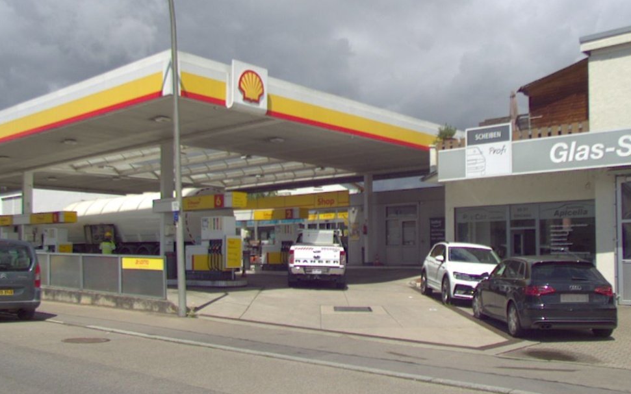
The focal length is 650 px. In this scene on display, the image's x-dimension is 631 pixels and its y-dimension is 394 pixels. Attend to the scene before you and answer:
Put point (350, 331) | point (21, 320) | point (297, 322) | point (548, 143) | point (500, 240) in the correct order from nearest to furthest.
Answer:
point (350, 331), point (297, 322), point (21, 320), point (548, 143), point (500, 240)

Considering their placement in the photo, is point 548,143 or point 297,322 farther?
point 548,143

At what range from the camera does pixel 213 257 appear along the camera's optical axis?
2062 centimetres

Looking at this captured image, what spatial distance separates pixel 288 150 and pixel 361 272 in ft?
24.1

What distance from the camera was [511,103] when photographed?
20.6 meters

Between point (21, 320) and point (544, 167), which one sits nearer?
point (21, 320)

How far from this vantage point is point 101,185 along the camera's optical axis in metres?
36.1

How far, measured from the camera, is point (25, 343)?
35.0 ft

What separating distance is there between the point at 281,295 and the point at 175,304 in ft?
14.4

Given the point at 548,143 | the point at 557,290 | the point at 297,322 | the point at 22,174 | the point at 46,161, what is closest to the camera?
the point at 557,290

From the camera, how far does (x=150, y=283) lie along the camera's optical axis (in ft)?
51.4

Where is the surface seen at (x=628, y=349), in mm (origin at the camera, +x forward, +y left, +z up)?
(9905, -4888, -2317)

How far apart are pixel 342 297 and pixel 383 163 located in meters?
10.8

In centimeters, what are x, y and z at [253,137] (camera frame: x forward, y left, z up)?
(2181, 207, 193)

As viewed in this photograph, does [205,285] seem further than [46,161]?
No

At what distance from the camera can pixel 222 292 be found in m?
19.1

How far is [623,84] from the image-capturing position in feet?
58.5

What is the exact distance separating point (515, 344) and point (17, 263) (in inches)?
431

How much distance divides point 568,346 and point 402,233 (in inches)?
806

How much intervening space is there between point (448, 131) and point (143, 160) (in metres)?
13.1

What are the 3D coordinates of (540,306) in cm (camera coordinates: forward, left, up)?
(1079, -380, -179)

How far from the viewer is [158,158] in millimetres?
27025

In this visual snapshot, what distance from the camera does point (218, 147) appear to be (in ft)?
78.0
